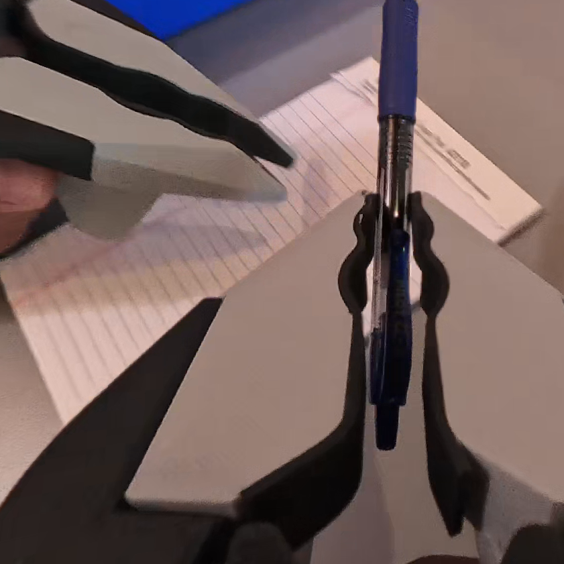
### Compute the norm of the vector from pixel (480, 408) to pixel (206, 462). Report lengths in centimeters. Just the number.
3.7

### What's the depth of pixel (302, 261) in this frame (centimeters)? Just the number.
10.6

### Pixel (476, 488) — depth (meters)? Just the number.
0.067

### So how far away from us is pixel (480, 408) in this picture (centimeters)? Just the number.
7.2

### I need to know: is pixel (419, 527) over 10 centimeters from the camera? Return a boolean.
true

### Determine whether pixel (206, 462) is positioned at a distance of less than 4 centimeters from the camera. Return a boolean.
false

